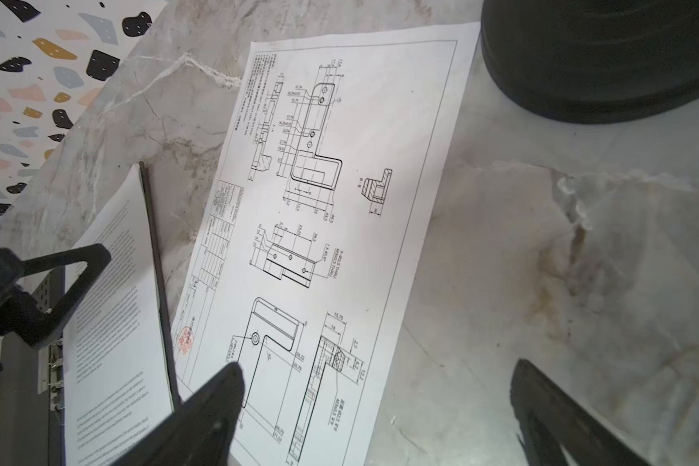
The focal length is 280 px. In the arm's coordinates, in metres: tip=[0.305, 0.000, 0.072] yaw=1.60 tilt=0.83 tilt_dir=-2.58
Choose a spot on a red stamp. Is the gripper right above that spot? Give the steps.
Red stamp: pixel (185, 340)
Where the gripper would land: (429, 342)
Error right in the image ≈ -0.218 m
Error up in the image ≈ -0.017 m
Image right, in the arm's axes = (cos(yaw), sin(yaw)) = (cos(1.60), sin(1.60)) = (-0.029, 1.000)
Image up, in the arm's axes = (-sin(yaw), cos(yaw)) = (-1.000, -0.029)
Move = error right × image right + error up × image up = -0.218 × (-0.029, 1.000) + (-0.017) × (-1.000, -0.029) = (0.023, -0.218) m
Goal = tip + move = (0.305, 0.000) + (0.023, -0.218) = (0.328, -0.218) m
Distance to move = √(0.023² + (-0.218)²) = 0.219 m
Lined up (within 0.02 m)? 0.219 ≥ 0.02, so no
